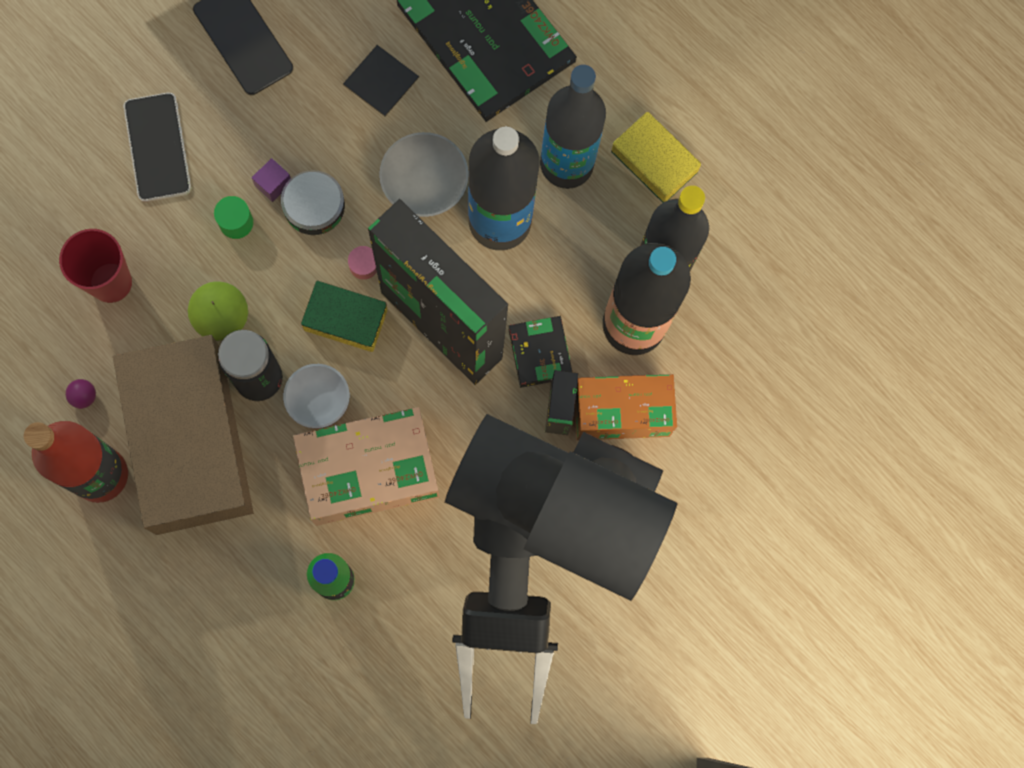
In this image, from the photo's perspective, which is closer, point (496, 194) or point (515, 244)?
point (496, 194)

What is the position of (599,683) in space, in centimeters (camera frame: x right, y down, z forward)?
(11.4, 39.0, 197.8)

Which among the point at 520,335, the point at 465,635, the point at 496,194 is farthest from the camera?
the point at 520,335

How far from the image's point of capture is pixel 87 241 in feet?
6.53

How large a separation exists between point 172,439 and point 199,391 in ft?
0.23

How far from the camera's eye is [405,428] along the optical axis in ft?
6.45

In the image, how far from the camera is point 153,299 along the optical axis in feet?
6.78

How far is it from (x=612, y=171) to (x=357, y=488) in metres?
0.58

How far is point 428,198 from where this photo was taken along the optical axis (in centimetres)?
210.3

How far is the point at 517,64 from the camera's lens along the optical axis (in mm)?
2129

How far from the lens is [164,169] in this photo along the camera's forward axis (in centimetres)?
209.5

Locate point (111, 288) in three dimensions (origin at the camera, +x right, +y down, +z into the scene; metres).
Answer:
(-0.523, -0.125, 1.981)

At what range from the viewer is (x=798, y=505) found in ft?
6.67

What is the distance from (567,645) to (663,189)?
2.073ft

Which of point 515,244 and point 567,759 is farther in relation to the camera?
point 515,244

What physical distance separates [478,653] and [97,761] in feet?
1.66

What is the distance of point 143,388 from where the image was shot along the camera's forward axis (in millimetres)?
1952

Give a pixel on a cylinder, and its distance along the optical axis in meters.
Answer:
(233, 217), 2.047 meters

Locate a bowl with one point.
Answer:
[424,173]
